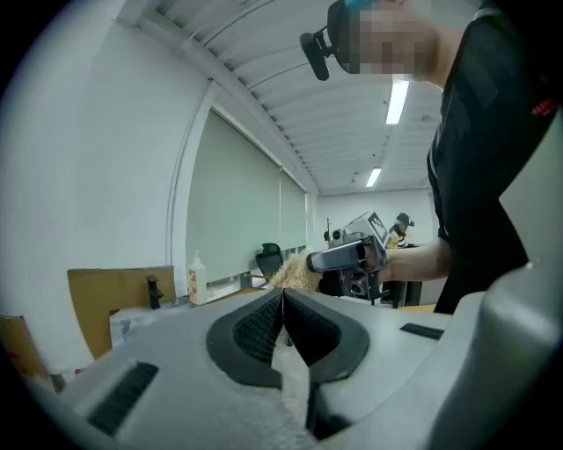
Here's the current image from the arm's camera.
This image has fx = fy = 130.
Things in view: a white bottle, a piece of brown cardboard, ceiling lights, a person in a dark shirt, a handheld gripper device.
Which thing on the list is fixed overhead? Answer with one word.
Lights
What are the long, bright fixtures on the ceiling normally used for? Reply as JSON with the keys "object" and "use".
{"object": "ceiling light", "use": "lighting up the room"}
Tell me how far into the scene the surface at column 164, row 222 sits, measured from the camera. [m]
roughly 0.66 metres
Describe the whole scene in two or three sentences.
A wide-angle view shows a white-walled indoor room with bright strip lights on the ceiling, with dark gripper jaws in the foreground. On the right, a person in a dark top, whose face is blurred out, holds a grey handheld device, and another person wearing a cap is in the background. A white bottle and a piece of brown cardboard are on the left, near a large pale window-like panel.
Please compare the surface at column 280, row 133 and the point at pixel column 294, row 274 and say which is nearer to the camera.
the point at pixel column 294, row 274
